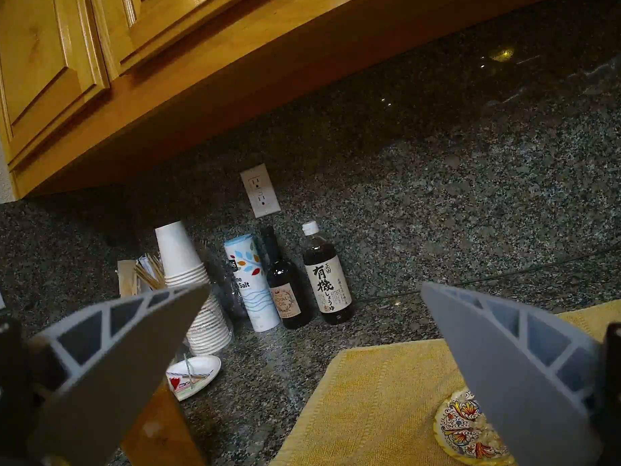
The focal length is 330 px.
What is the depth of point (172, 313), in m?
0.089
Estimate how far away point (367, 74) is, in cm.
61.3
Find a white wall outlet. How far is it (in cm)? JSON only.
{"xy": [255, 180], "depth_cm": 73.6}
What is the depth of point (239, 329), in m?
0.766
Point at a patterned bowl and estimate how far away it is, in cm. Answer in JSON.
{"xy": [465, 433], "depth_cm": 27.7}
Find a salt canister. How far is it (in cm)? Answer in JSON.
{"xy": [241, 250], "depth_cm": 70.3}
